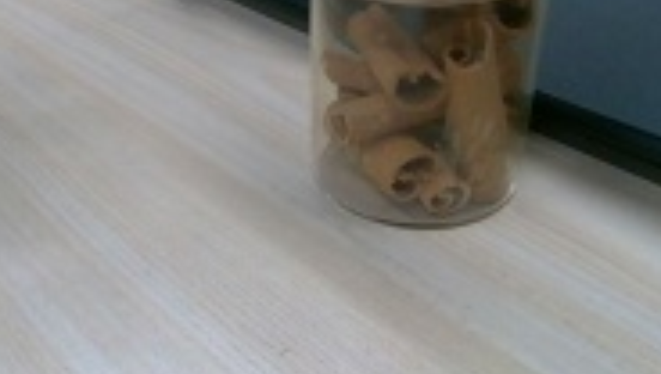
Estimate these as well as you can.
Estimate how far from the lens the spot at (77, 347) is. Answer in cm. About 18.9 centimetres.
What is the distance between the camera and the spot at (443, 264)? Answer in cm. About 21.8 centimetres.
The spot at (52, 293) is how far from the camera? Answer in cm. About 20.3 centimetres.
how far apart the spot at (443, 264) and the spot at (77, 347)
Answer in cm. About 9.9 centimetres.
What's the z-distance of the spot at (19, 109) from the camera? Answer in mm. About 283 millimetres.
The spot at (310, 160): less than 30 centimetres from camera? Yes.
